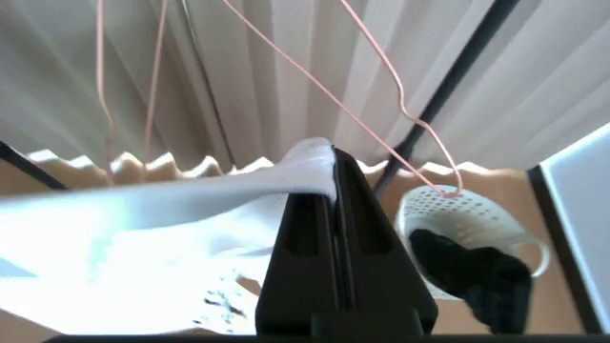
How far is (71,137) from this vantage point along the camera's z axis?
116.1cm

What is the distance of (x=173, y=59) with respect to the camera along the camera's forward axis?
32.98 inches

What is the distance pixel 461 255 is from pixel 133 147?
51.58 inches

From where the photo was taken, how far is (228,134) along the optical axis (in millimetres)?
1146

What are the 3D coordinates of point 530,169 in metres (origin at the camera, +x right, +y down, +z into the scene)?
(1.091, -0.014, 1.469)

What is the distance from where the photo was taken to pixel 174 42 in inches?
30.84

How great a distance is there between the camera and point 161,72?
2.902 feet

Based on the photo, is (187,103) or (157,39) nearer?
(157,39)

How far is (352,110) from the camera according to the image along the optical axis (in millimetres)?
1047

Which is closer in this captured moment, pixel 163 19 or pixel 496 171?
pixel 163 19

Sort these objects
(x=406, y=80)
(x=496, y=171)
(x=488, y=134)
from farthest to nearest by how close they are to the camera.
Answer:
(x=496, y=171) > (x=488, y=134) > (x=406, y=80)

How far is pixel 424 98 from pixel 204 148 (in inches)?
33.04

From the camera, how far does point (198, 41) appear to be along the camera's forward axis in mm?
763

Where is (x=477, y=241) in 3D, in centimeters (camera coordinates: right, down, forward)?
(67.1, 27.0, 118.6)

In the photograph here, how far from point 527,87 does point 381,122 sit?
44.7 centimetres

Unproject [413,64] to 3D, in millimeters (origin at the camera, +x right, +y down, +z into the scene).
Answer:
(305, -300, 855)

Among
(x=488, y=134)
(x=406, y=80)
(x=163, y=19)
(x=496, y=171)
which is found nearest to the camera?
(x=163, y=19)

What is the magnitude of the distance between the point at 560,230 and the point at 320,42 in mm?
1326

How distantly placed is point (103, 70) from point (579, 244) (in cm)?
183.0

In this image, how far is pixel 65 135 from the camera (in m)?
1.157

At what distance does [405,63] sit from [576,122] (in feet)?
2.554

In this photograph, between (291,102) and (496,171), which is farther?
(496,171)

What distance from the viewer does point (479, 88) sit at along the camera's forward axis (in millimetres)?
923
